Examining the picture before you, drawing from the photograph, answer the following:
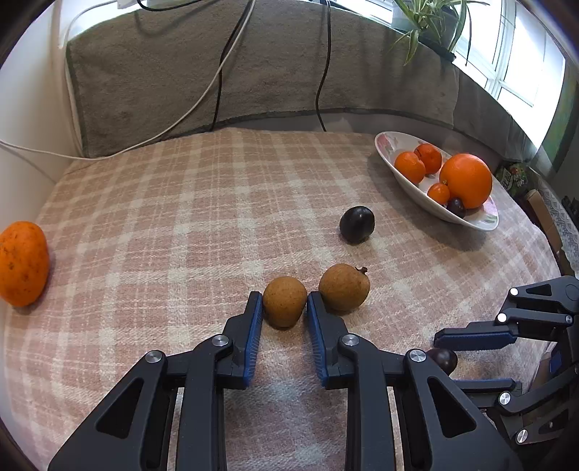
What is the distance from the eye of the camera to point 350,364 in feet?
0.227

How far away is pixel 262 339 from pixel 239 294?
0.102 ft

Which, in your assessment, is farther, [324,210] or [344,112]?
[344,112]

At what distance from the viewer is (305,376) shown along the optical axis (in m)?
0.098

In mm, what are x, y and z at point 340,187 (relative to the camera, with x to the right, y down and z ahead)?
(53, -51, 204)

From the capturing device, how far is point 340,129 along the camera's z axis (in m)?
0.322

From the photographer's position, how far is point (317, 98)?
0.244 metres

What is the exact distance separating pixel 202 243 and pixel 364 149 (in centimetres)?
23.9

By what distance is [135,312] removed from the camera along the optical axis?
106mm

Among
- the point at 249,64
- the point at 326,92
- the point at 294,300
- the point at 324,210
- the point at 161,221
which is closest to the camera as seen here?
the point at 294,300

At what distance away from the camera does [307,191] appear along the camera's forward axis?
0.193 metres

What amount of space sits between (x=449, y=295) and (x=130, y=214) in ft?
0.877

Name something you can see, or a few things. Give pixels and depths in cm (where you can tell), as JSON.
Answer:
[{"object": "plant", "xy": [427, 21]}, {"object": "checked blanket", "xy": [163, 225], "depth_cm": 15.1}, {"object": "grey cushion", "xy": [163, 66]}, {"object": "small plum", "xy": [456, 207], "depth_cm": 17.9}, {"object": "white flowered bowl", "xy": [383, 144], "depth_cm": 22.4}, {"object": "window", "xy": [513, 61]}]

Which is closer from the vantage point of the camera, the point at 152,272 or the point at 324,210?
the point at 152,272

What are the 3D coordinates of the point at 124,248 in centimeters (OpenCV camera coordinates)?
(-11.8, 0.6, 13.3)

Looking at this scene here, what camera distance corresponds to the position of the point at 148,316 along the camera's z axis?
0.106 meters

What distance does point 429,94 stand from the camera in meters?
0.268

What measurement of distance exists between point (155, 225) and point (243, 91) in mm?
209
